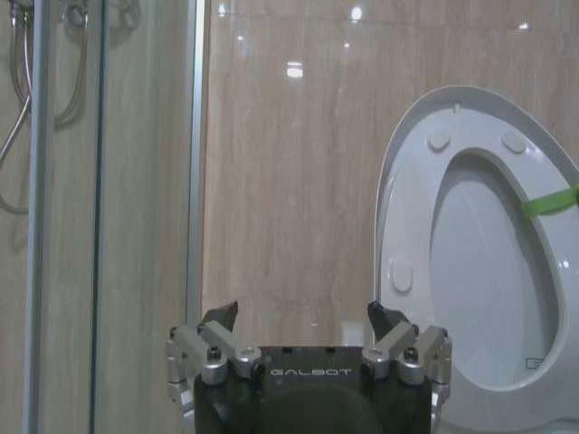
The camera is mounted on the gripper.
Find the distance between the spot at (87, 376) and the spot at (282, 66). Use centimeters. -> About 69.0 cm.
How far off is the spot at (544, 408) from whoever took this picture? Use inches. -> About 17.3 in.
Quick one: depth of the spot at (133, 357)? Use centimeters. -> About 57.1 cm.
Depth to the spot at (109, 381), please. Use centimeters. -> About 47.2 cm.
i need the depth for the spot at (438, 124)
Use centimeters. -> About 54.9 cm.
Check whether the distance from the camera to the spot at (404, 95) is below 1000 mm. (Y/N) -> Y.
